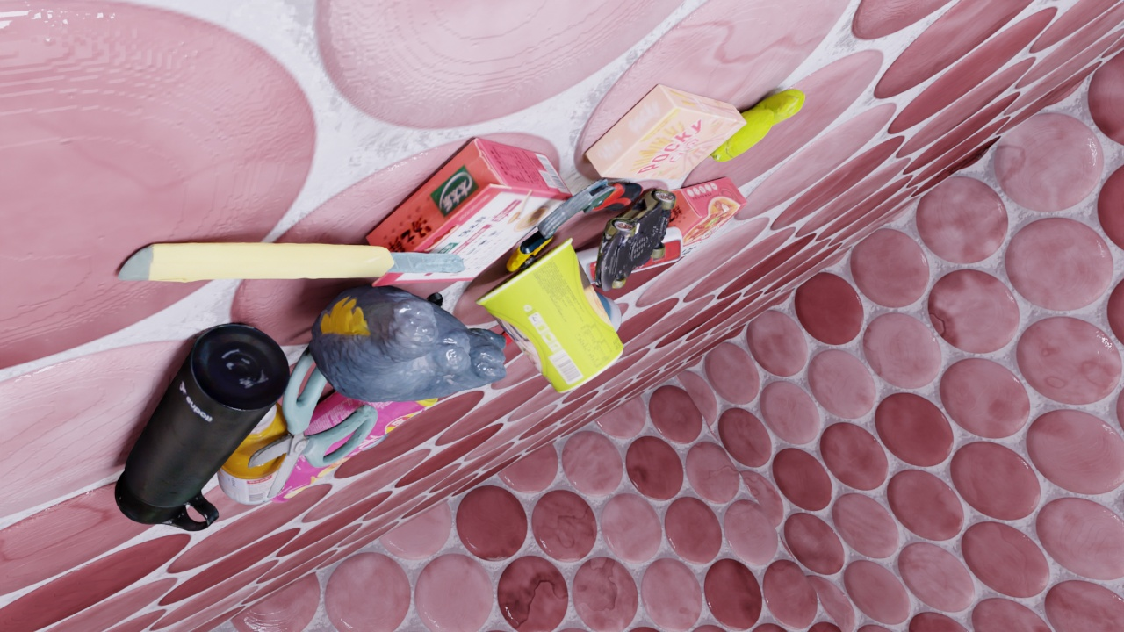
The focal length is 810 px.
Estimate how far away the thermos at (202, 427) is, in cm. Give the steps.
Opposite edges: (254, 327), (149, 524)
Real size parallel to the image plane: about 17.5 cm
Size in the image = sqrt((254 - 149)^2 + (524 - 327)^2) = 223 px
Depth = focal length * real size / size in the image = 810 * 17.5 / 223 = 63.6 cm
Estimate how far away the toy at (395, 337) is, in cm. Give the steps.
Opposite edges: (309, 343), (505, 343)
Real size parallel to the image plane: about 15.4 cm
Size in the image = 505 - 309 = 196 px
Depth = focal length * real size / size in the image = 810 * 15.4 / 196 = 63.6 cm
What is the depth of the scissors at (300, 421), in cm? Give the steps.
Opposite edges: (324, 376), (249, 466)
Real size parallel to the image plane: about 10.5 cm
Size in the image = sqrt((324 - 249)^2 + (466 - 376)^2) = 117 px
Depth = focal length * real size / size in the image = 810 * 10.5 / 117 = 72.7 cm
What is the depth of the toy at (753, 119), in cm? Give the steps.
Opposite edges: (710, 157), (799, 89)
Real size parallel to the image plane: about 10.6 cm
Size in the image = sqrt((799 - 710)^2 + (157 - 89)^2) = 112 px
Depth = focal length * real size / size in the image = 810 * 10.6 / 112 = 76.7 cm
